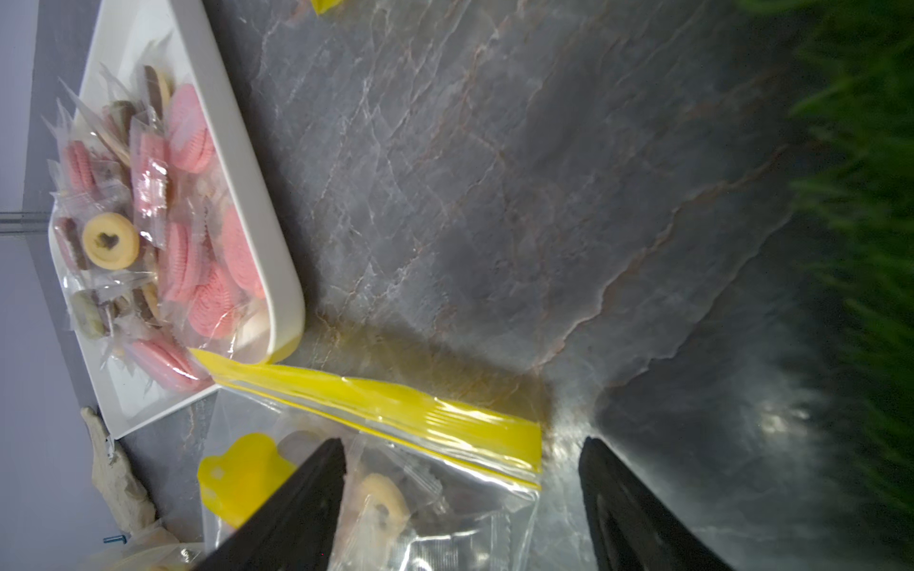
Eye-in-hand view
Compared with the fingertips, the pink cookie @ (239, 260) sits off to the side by 0.12 metres to the left.
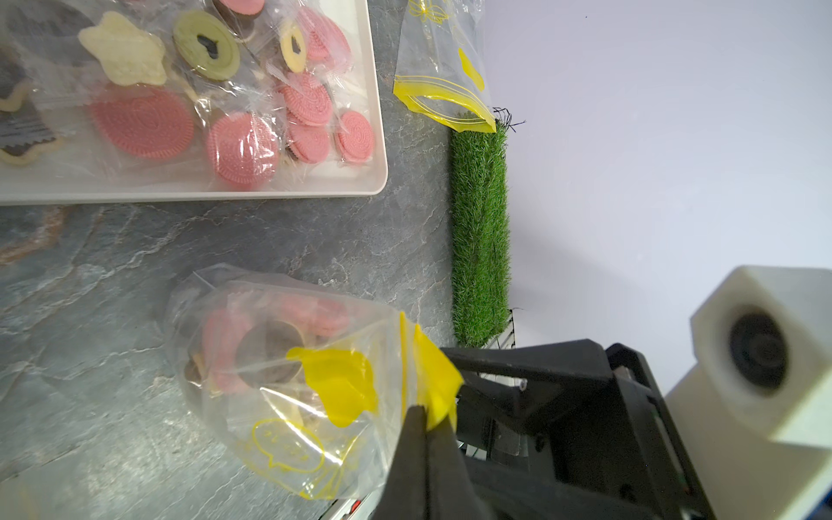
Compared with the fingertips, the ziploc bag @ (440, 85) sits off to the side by 0.03 metres to the right.
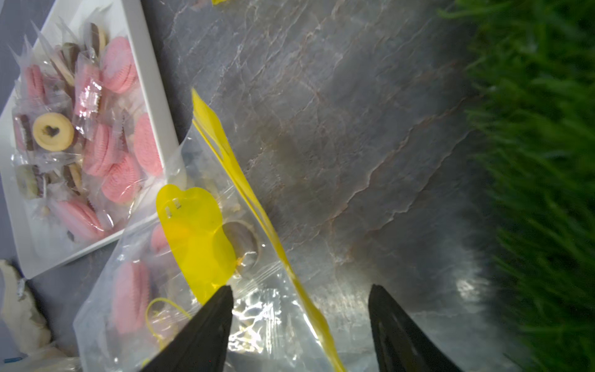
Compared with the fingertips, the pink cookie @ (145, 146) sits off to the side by 0.12 metres to the left.
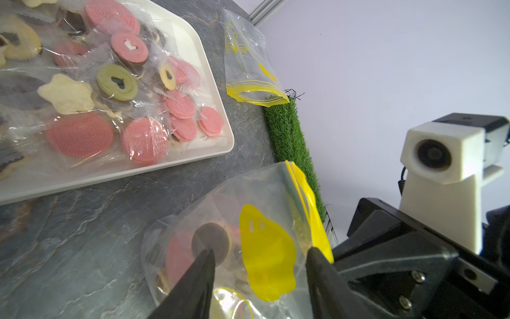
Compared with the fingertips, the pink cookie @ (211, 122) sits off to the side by 0.07 metres to the left.
